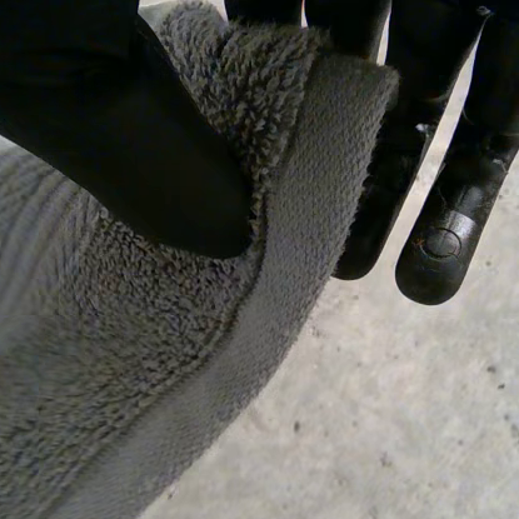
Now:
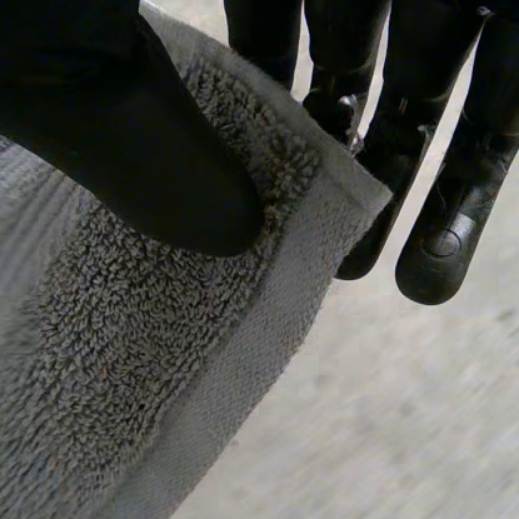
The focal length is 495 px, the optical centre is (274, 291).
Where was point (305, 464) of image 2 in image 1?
[277, 514]
